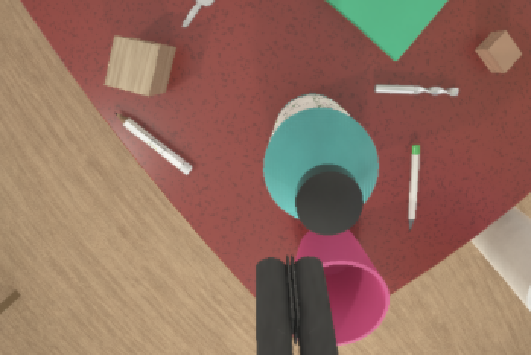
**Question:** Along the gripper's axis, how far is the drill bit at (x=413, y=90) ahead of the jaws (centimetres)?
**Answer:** Roughly 21.3 cm.

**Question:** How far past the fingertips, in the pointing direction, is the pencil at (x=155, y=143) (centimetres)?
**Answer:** 22.1 cm or so.

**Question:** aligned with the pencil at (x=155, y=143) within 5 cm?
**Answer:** Nope.

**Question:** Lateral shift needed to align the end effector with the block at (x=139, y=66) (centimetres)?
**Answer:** It comes to 10.7 cm left.

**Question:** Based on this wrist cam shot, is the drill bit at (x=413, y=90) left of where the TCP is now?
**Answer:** Nope.

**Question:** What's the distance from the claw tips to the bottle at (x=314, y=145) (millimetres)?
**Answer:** I estimate 80 mm.

